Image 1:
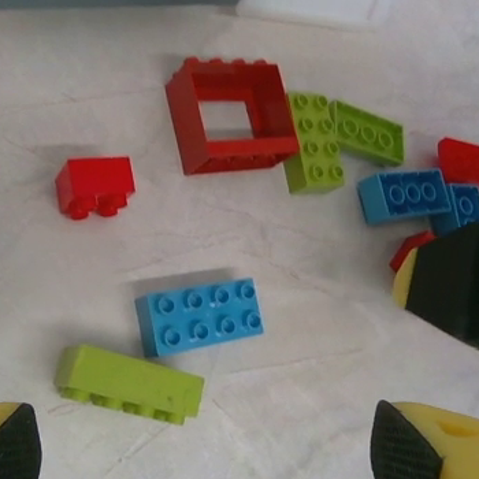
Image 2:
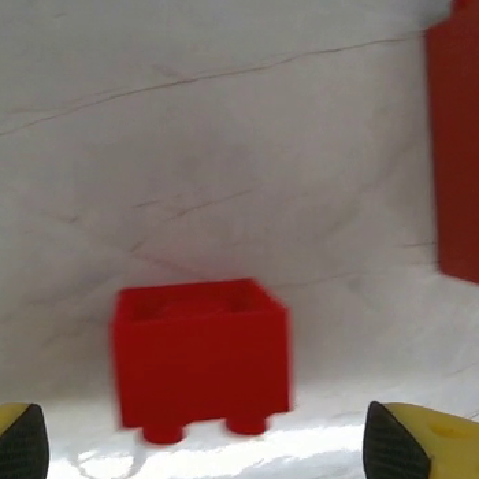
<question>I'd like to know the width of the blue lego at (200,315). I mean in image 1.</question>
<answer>3.1 cm</answer>
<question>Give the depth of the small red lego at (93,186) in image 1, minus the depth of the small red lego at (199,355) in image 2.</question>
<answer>16.5 cm</answer>
